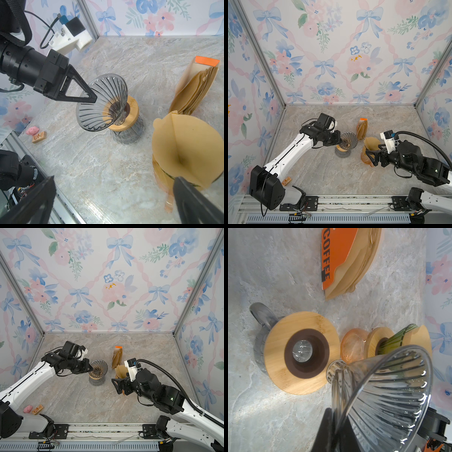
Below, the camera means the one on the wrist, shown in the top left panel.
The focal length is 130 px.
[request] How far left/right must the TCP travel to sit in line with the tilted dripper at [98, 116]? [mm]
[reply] 33 mm to the left
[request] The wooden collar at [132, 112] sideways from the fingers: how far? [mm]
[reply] 46 mm to the right
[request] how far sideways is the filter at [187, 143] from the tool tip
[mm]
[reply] 127 mm to the right
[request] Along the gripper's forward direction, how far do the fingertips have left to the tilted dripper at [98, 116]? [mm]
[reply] about 178 mm
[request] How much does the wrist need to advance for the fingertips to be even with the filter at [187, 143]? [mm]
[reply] about 106 mm
